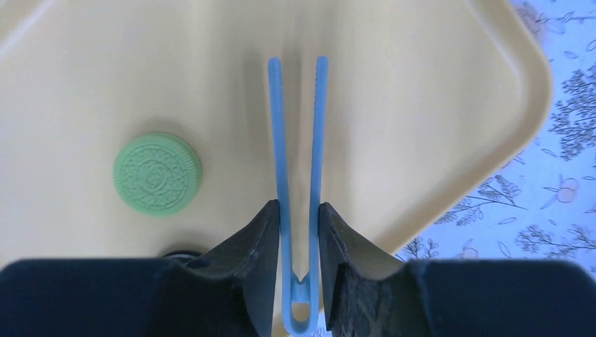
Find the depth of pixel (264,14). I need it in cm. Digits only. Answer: 15.2
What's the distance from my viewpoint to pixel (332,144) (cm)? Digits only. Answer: 16.6
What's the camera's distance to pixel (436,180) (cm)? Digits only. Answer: 17.2
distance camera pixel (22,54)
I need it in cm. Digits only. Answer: 15.1
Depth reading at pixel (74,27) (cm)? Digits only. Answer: 15.0
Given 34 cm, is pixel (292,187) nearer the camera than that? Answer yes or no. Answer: yes
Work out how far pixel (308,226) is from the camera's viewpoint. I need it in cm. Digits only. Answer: 17.4
